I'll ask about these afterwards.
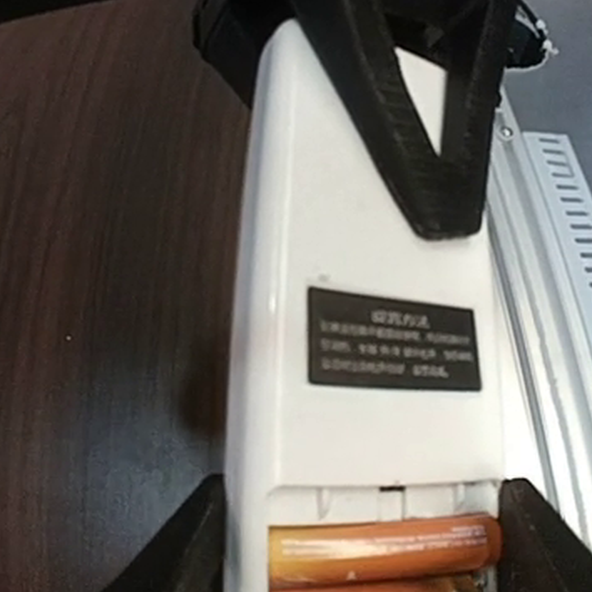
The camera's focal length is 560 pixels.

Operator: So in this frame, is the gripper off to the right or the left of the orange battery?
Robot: left
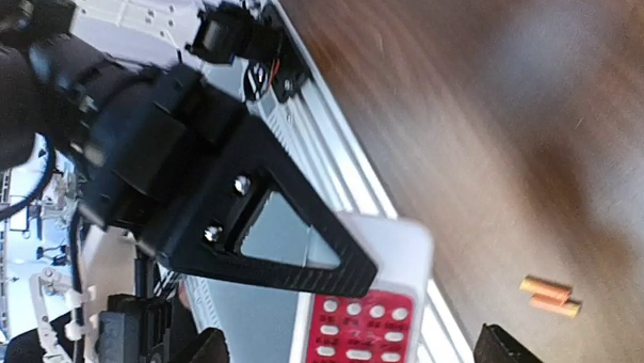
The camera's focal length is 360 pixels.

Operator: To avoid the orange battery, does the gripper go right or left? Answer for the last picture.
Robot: left
